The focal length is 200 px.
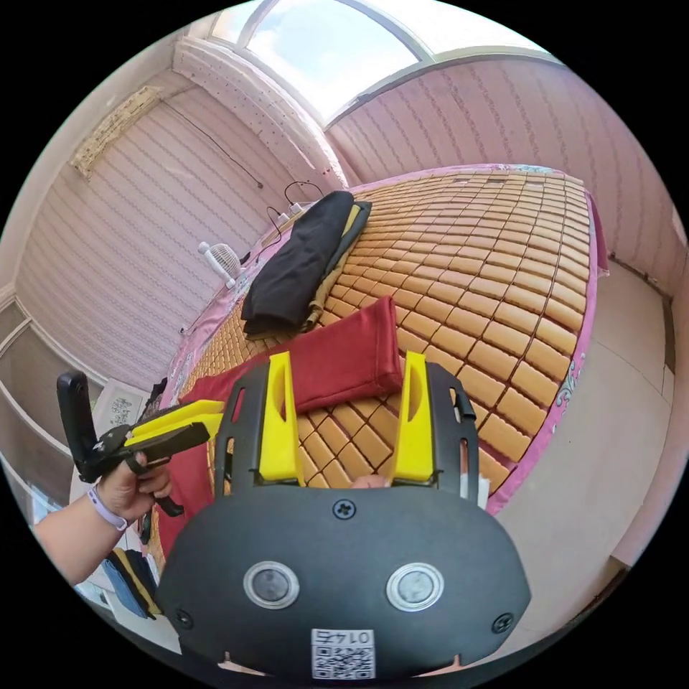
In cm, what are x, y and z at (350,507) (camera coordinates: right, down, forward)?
(0.1, 4.3, 4.5)

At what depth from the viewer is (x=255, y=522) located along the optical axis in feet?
0.127

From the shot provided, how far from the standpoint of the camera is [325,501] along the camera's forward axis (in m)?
0.045

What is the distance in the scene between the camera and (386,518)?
1.61 inches

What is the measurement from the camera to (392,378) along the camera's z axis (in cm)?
18.0

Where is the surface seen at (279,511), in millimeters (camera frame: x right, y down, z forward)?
(-18, 43, 42)

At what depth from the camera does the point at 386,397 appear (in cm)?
18.8

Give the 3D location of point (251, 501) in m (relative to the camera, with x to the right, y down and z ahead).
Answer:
(-0.027, 0.042, 0.044)

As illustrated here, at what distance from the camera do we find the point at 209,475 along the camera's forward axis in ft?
0.845

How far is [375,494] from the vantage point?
0.047 metres

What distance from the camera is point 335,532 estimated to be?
0.038 m

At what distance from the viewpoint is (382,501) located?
0.045 m
